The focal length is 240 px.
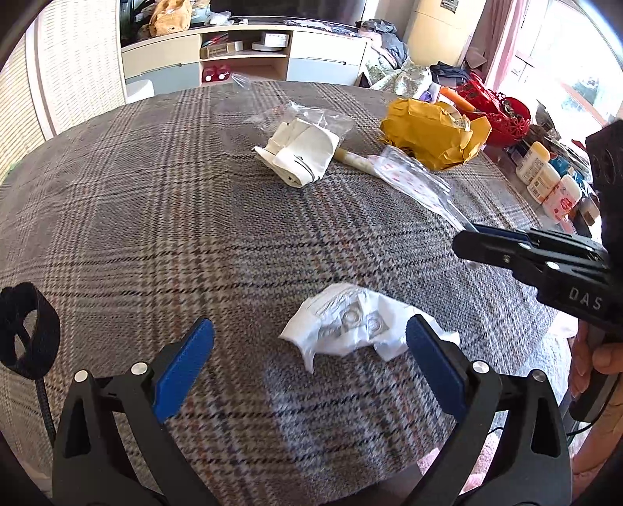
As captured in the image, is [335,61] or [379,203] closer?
[379,203]

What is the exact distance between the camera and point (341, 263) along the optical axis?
16.2 cm

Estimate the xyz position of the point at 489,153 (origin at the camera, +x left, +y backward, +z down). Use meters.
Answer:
(-0.435, -0.435, -0.241)

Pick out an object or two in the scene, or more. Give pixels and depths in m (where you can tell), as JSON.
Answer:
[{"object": "round table", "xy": [164, 218], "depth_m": 0.156}, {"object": "clear plastic bag", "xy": [312, 117]}, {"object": "crumpled white wrapper", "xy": [350, 327], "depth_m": 0.118}, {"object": "red basket", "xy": [502, 113]}]

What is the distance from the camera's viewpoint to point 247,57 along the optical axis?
983 millimetres

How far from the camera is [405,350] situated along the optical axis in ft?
0.419

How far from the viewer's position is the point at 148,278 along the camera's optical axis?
0.131 meters

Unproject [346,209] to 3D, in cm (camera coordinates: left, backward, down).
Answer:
(-2.8, -19.1, -3.3)

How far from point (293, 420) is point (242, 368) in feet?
0.129

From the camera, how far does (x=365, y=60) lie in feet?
3.673

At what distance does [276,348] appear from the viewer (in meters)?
0.124

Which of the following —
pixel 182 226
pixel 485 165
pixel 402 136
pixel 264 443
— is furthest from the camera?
pixel 485 165

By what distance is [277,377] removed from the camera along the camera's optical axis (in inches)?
4.51

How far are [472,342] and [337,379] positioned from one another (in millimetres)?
110

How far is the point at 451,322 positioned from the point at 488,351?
46mm

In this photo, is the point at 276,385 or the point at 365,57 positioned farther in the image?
the point at 365,57

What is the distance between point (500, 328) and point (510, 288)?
0.179 ft

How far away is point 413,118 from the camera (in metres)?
0.199
